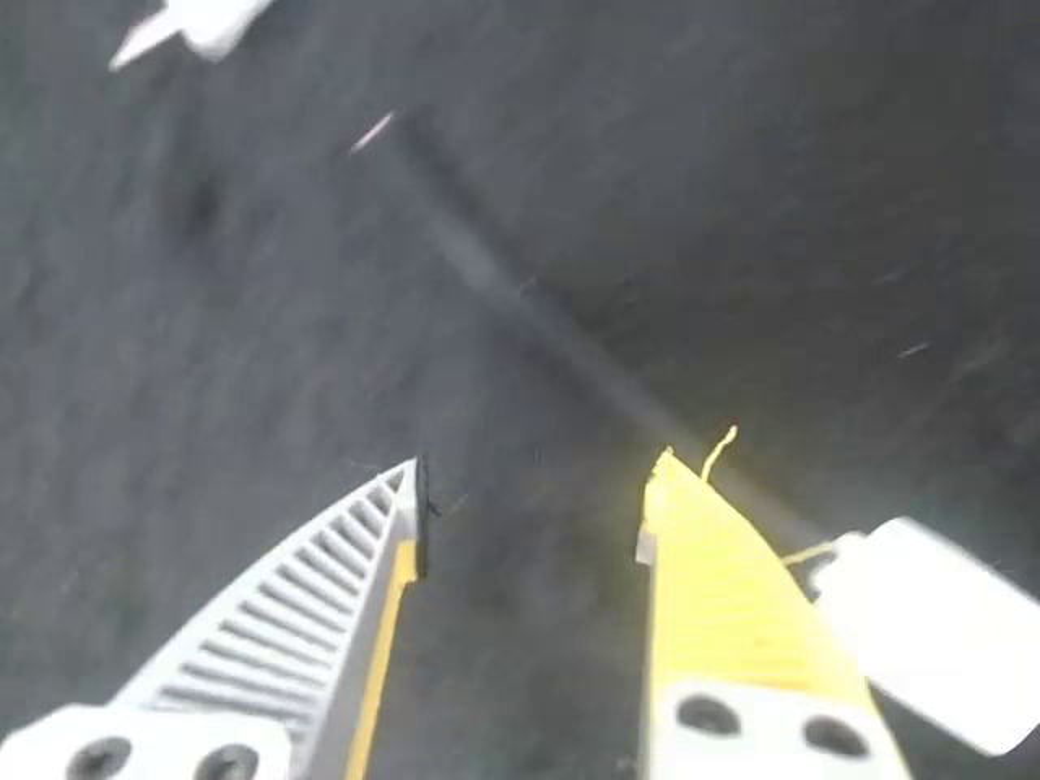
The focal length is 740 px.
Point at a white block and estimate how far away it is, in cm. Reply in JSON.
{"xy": [951, 642], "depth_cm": 16.3}
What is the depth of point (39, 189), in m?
0.139
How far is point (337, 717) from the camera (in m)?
0.082
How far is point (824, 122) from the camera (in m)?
0.139
